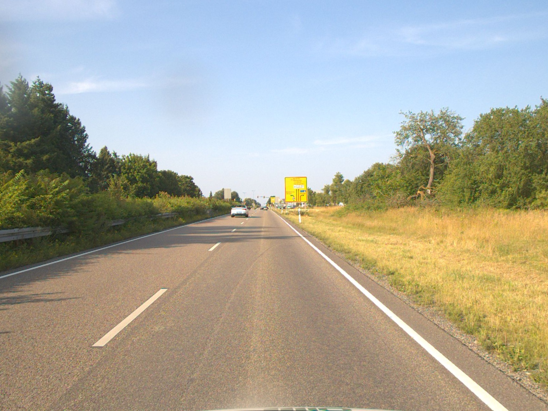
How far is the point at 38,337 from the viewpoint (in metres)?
6.30

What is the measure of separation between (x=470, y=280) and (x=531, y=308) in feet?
9.81

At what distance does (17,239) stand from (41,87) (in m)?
66.2

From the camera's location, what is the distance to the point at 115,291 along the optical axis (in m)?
9.56

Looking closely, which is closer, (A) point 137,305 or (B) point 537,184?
(A) point 137,305

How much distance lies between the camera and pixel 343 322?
7244 mm

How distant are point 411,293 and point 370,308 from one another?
1.96 metres

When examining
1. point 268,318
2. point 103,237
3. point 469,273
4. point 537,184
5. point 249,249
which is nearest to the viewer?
point 268,318

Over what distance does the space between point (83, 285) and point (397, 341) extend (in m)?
6.29

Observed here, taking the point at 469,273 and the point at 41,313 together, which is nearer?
the point at 41,313

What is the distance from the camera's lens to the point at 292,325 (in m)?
7.05

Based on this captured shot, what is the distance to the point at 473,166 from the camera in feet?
139

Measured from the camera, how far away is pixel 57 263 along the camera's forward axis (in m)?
14.1

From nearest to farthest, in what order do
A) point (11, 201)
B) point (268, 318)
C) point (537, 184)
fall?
point (268, 318) < point (11, 201) < point (537, 184)

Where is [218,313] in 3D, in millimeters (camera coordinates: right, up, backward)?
(-772, -1435, -7706)

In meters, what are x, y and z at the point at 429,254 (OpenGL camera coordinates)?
(4.76, -1.43, -16.87)

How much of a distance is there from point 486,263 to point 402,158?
48.4 meters

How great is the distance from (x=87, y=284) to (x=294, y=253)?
7724 millimetres

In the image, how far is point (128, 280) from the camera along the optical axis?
10926 mm

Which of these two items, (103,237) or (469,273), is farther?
(103,237)

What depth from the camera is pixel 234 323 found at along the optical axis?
712 centimetres

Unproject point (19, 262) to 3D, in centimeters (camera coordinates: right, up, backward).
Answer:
(-615, -131, -1342)

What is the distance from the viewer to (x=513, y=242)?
18.6 m
